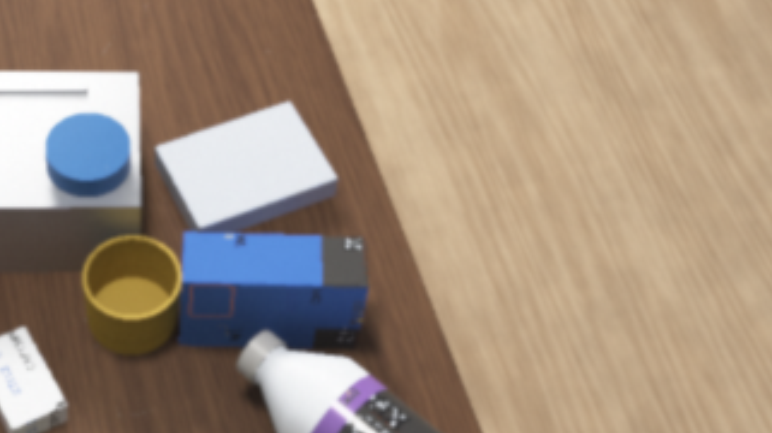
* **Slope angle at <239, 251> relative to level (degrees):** 0°
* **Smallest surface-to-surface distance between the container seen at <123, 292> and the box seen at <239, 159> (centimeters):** 3.9 cm
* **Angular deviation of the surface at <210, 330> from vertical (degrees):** 0°
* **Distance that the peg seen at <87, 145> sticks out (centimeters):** 1.8 cm
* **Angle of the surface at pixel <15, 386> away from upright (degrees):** 90°
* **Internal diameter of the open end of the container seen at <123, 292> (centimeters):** 5.5 cm
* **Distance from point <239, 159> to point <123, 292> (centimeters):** 12.0 cm
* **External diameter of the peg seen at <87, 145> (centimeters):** 5.3 cm
